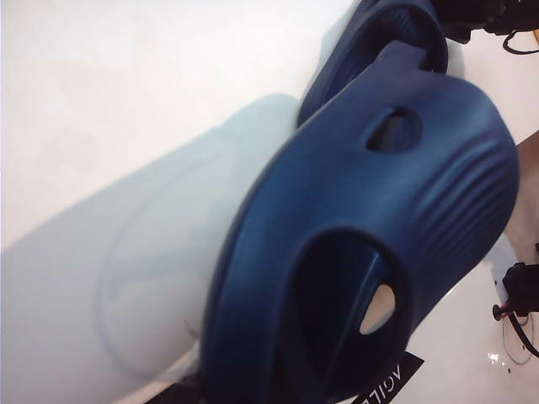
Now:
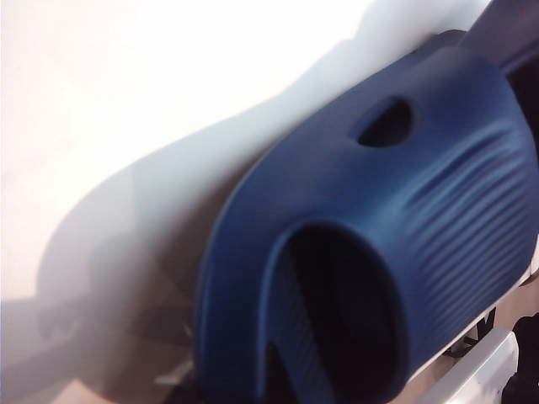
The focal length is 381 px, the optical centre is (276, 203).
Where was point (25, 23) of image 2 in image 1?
out of view
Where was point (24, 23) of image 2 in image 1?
out of view
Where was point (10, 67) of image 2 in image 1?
out of view
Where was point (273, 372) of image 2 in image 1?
on the gripper
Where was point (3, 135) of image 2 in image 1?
out of view
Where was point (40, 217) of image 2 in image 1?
out of view
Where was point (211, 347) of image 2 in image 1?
on the gripper
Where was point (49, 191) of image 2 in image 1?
out of view
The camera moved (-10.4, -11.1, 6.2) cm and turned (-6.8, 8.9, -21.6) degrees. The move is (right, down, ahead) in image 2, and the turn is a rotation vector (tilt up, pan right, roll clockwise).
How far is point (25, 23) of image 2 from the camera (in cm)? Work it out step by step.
Same point in image 1: out of view, so can't triangulate
Estimated depth: about 9.8 cm
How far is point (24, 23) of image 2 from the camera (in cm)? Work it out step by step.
Same point in image 1: out of view, so can't triangulate
Estimated depth: about 9.8 cm
